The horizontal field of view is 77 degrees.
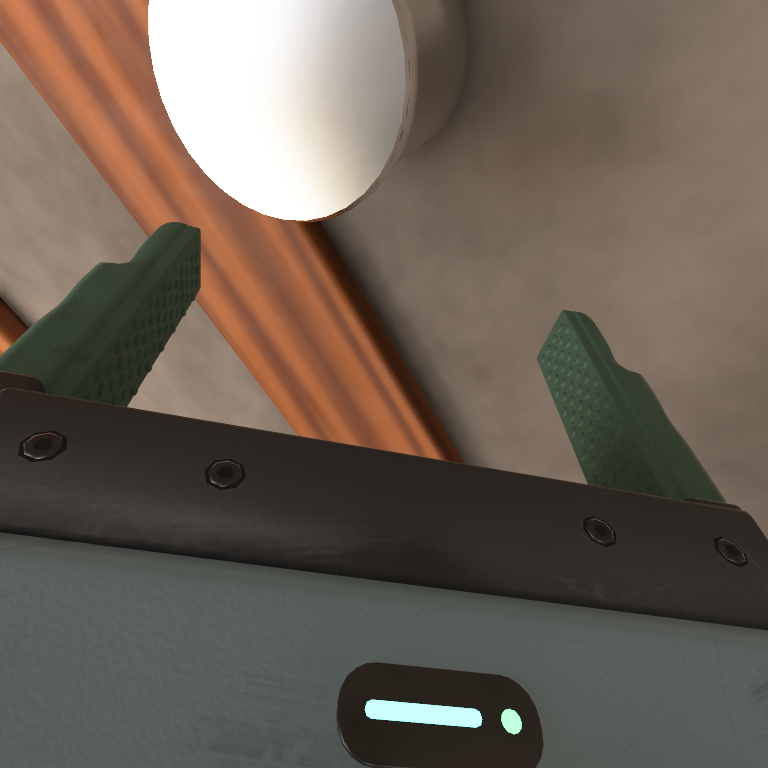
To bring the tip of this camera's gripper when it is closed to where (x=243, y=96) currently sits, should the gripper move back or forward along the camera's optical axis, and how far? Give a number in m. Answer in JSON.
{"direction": "forward", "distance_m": 0.036}

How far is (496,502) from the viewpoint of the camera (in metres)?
0.066

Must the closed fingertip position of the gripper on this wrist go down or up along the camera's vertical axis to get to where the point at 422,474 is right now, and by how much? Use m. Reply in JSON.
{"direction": "down", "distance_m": 0.039}

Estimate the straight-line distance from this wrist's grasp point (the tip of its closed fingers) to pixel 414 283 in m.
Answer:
0.215

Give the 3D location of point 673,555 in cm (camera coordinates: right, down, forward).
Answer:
(4.0, 2.4, 6.6)

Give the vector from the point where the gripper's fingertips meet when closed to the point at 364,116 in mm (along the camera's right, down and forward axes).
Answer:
(-7, -71, 26)

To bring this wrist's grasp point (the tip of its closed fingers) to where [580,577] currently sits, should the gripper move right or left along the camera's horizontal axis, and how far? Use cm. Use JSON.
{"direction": "right", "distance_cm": 2.4}

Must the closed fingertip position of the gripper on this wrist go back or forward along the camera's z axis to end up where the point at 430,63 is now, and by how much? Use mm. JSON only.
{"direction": "forward", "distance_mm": 47}

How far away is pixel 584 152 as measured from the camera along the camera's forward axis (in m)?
0.277

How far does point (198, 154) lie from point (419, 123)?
0.096 m

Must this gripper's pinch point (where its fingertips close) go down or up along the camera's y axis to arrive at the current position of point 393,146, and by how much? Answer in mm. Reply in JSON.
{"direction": "up", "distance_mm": 61}

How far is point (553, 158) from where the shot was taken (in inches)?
11.17

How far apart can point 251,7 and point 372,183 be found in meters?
0.070

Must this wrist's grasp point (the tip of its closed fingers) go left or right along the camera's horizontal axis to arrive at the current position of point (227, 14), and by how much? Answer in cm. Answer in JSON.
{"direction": "left", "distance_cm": 5.5}

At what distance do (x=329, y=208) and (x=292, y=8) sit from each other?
66 mm

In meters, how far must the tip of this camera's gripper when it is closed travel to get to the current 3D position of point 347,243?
0.223

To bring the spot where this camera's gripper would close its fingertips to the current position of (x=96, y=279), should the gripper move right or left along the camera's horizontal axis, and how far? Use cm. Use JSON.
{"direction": "left", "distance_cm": 6.2}

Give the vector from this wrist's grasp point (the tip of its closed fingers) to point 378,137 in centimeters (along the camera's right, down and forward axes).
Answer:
(-0.2, -6.5, 2.9)

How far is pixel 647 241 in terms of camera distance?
29.3 centimetres

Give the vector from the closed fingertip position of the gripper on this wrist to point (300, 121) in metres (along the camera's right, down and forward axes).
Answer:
(-0.032, -0.074, 0.034)
